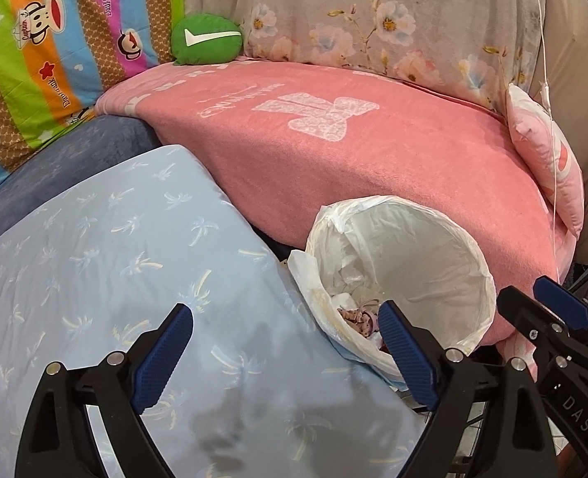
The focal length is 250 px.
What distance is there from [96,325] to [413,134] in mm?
619

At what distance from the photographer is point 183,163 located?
42.5 cm

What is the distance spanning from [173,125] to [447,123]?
70.2 centimetres

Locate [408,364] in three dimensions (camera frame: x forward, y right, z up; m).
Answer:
(0.082, 0.044, -0.048)

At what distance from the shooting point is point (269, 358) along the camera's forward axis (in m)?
0.214

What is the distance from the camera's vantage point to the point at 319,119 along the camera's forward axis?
1.500ft

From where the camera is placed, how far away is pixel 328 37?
0.762 meters

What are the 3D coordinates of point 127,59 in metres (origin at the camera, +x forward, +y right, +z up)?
(0.700, -0.700, 0.760)

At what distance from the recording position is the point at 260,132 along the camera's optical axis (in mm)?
428

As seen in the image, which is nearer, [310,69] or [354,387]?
[354,387]

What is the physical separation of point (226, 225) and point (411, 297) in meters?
0.347

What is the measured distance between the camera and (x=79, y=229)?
30.4cm

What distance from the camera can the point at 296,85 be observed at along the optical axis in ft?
2.075

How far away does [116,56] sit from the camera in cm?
63.8

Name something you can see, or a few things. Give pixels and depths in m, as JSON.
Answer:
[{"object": "white bag", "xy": [425, 253], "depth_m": 0.373}, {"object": "light blue palm-print pillow", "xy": [115, 286], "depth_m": 0.248}, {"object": "white tick", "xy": [205, 37], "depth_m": 0.850}]

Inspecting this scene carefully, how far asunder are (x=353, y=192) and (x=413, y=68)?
0.712 meters

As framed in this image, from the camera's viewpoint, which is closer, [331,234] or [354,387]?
[354,387]

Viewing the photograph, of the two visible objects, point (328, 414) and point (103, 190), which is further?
point (103, 190)
